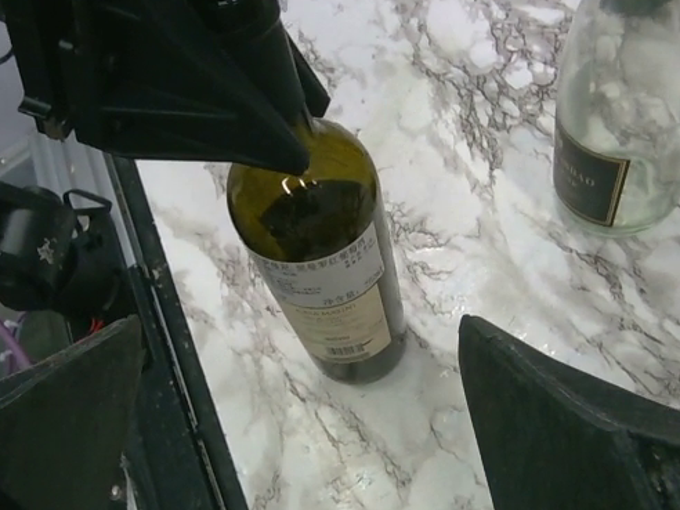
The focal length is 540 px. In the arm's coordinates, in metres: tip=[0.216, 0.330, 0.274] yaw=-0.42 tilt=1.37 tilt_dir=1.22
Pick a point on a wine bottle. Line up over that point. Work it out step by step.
Wine bottle: at (313, 231)
Going straight down, the gripper lands at: (438, 457)
Offset right in the picture ~ -0.018 m
Offset up in the picture ~ 0.070 m
Picture right, in the arm's axes = (cos(yaw), sin(yaw)) = (cos(-0.42), sin(-0.42)) = (0.913, -0.408)
Picture up, in the arm's axes = (-sin(yaw), cos(yaw)) = (0.408, 0.913)
Move = offset right * picture right + offset up * picture up = -0.018 * (0.913, -0.408) + 0.070 * (0.408, 0.913) = (0.012, 0.071) m
Goal = tip + move = (0.216, 0.330) + (0.012, 0.071) = (0.228, 0.401) m
Length of the move = sqrt(0.012**2 + 0.071**2) = 0.072 m
Lined up before the move (within 0.02 m)? 0.072 >= 0.02, so no
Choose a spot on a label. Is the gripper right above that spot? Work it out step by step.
Label: at (589, 178)
Going straight down, the gripper lands at: (438, 457)
Offset right in the picture ~ 0.119 m
Offset up in the picture ~ 0.142 m
Picture right, in the arm's axes = (cos(yaw), sin(yaw)) = (cos(-0.42), sin(-0.42)) = (0.913, -0.408)
Picture up, in the arm's axes = (-sin(yaw), cos(yaw)) = (0.408, 0.913)
Move = offset right * picture right + offset up * picture up = 0.119 * (0.913, -0.408) + 0.142 * (0.408, 0.913) = (0.167, 0.081) m
Goal = tip + move = (0.216, 0.330) + (0.167, 0.081) = (0.383, 0.411) m
Length of the move = sqrt(0.167**2 + 0.081**2) = 0.186 m
Lined up (within 0.02 m)? 0.186 >= 0.02, so no
